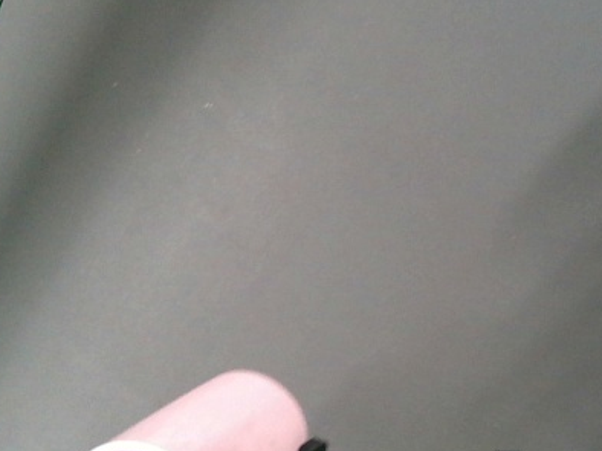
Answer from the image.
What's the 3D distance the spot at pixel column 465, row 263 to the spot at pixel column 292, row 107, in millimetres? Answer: about 246 mm
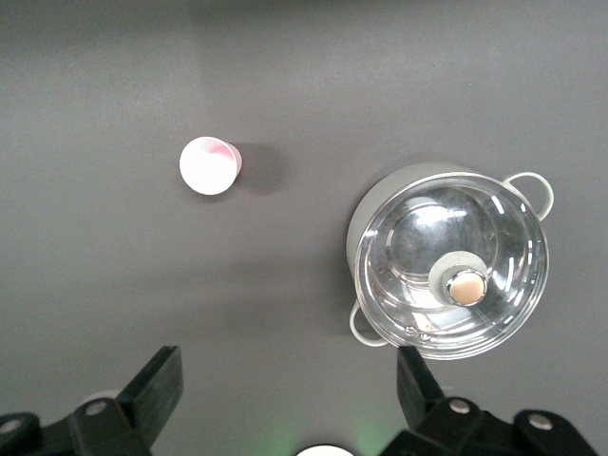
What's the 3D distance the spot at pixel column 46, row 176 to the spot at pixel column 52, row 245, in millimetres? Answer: about 115 mm
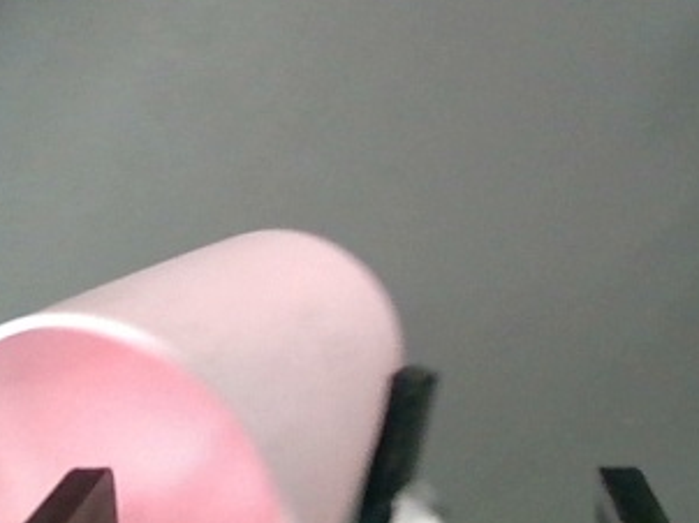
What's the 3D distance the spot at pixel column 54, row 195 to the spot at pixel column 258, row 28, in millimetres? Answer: about 208 mm
